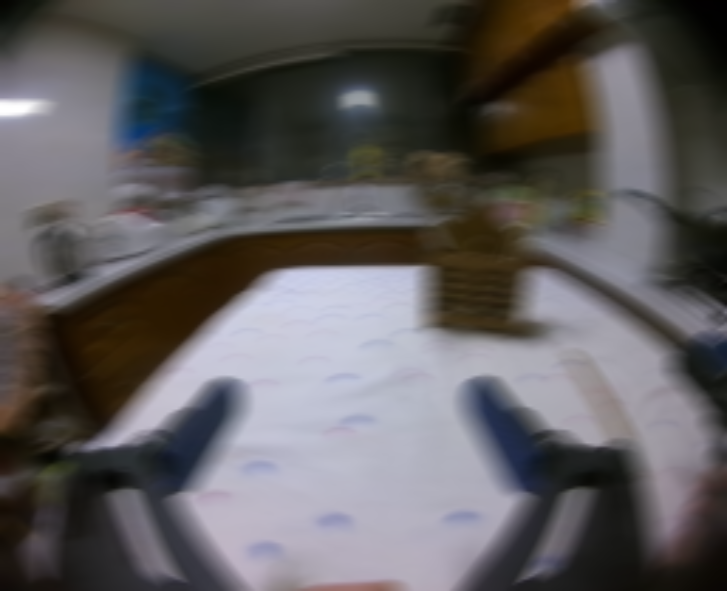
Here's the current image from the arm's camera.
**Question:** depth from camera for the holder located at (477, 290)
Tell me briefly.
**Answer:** 35.7 cm from the camera.

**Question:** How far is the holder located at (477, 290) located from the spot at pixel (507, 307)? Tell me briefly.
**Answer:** Straight line: 5.2 cm.

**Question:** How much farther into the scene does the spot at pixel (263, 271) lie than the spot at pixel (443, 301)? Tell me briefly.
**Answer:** 112.9 cm.

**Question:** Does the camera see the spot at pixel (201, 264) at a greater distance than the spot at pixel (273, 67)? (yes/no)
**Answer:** No.

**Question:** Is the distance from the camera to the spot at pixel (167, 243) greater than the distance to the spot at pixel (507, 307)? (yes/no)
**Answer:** Yes.

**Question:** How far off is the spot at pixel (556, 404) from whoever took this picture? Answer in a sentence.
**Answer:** The camera is 21.7 cm from the spot at pixel (556, 404).

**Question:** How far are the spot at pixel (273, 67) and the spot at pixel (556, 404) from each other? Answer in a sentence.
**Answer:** They're about 259.4 cm apart.

